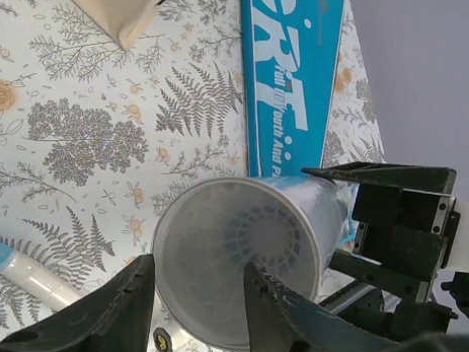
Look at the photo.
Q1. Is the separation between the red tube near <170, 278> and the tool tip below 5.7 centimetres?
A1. No red tube in this image

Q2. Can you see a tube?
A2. Yes

